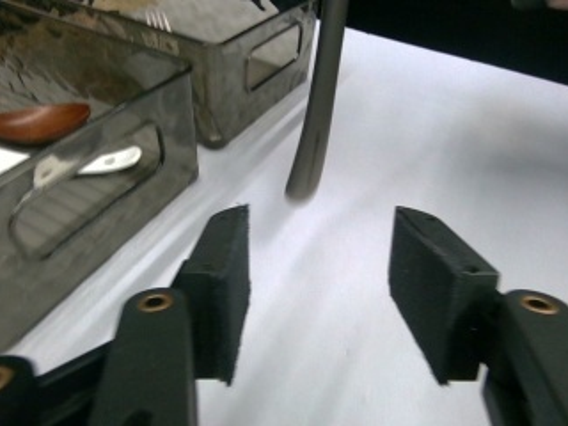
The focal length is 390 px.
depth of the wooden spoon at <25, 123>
About 10.0 in.
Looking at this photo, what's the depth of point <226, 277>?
About 2.9 in.
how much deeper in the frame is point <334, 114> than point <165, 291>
About 10.0 in.
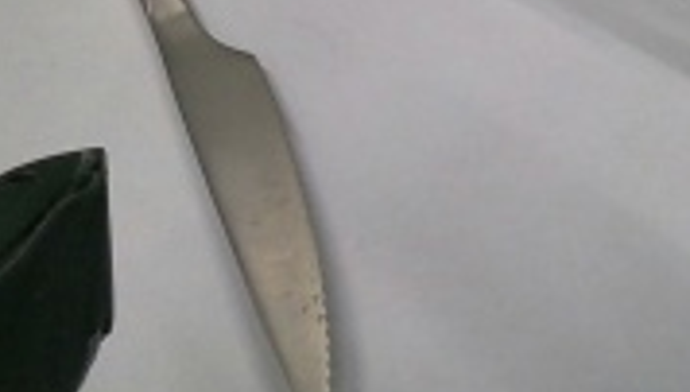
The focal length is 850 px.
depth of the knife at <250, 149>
About 7.2 in.
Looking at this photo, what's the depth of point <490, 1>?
About 8.2 in.
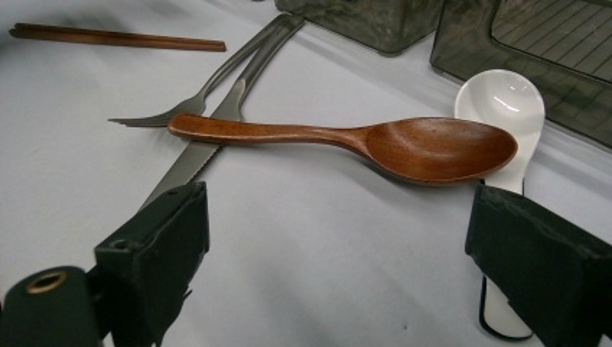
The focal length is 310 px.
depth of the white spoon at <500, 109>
About 6.6 in.
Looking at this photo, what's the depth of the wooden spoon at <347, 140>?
About 6.3 in.
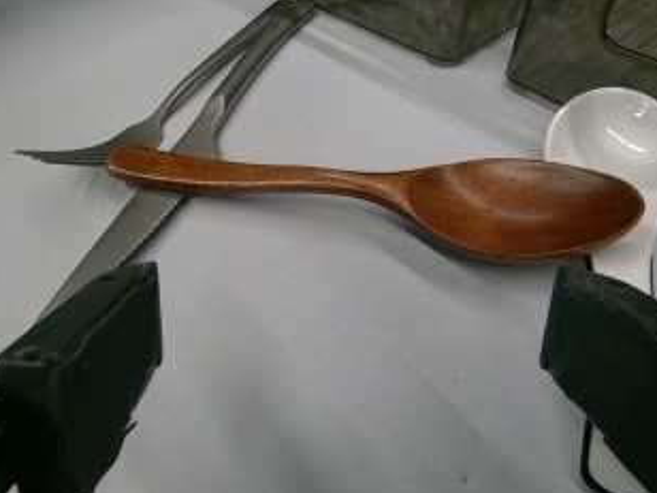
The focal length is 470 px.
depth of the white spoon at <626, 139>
About 6.6 in.
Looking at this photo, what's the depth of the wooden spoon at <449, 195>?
About 5.9 in.
